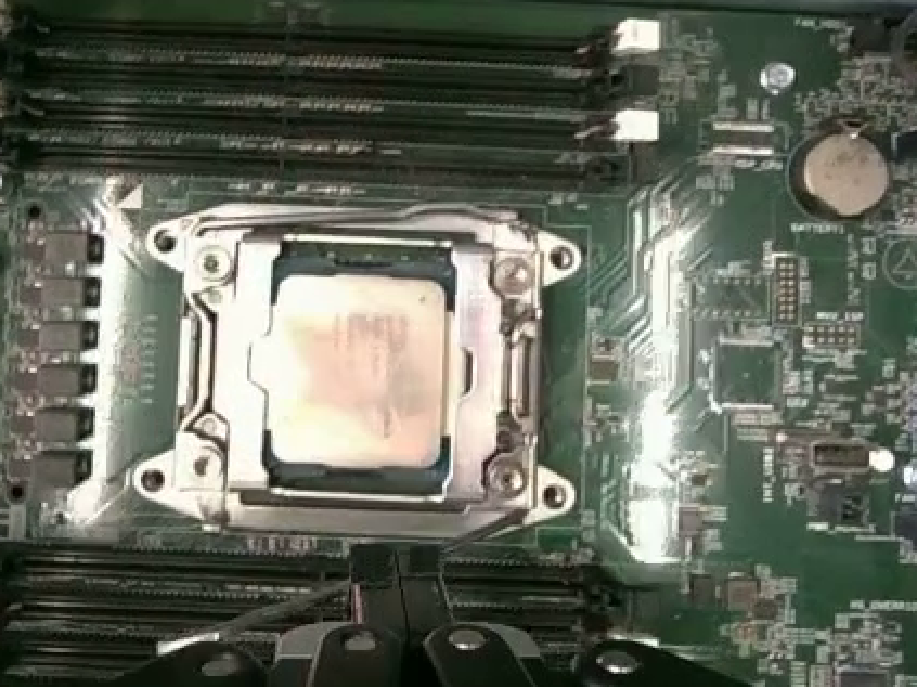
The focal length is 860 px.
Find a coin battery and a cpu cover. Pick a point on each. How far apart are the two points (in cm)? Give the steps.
Coin battery: pixel (842, 172), depth ~ 20.1 cm
Cpu cover: pixel (224, 376), depth ~ 19.7 cm
Gap in the image plane ~ 15.2 cm
Depth gap = 20.1 - 19.7 = 0.4 cm
Total distance = sqrt(gap in the image plane**2 + depth gap**2) = sqrt(15.2**2 + 0.4**2) = 15.2 cm
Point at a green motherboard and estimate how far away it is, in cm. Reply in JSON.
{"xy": [740, 352], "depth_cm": 20.4}
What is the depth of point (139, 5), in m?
0.207
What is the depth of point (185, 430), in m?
0.197
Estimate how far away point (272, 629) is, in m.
0.194
